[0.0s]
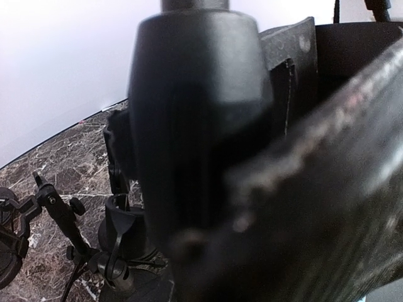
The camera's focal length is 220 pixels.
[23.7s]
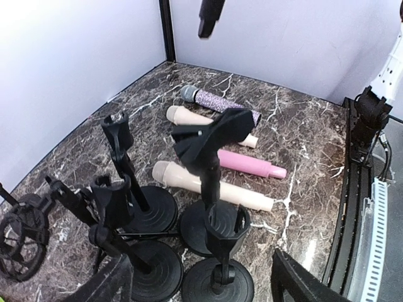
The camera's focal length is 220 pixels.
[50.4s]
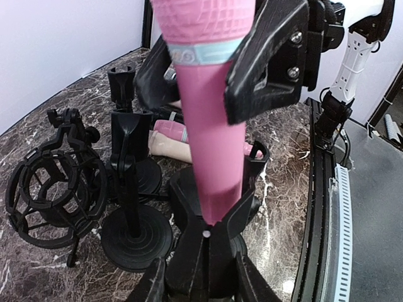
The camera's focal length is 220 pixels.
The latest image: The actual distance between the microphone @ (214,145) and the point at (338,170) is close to 52cm.
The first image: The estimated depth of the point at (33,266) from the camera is 25cm.
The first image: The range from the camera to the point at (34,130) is 47cm.
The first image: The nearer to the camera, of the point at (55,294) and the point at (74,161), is the point at (55,294).
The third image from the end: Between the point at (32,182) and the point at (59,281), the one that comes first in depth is the point at (59,281).
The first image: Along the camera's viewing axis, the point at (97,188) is 41cm out.
